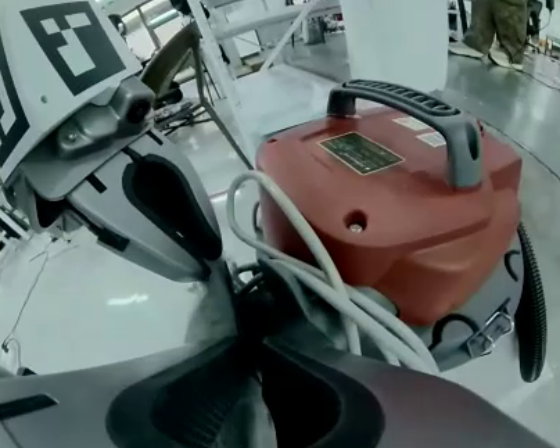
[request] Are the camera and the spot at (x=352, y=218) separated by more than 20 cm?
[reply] No.
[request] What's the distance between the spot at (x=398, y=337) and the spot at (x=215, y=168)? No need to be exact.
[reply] About 117 cm.
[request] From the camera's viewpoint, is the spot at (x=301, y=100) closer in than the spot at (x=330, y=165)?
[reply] No.
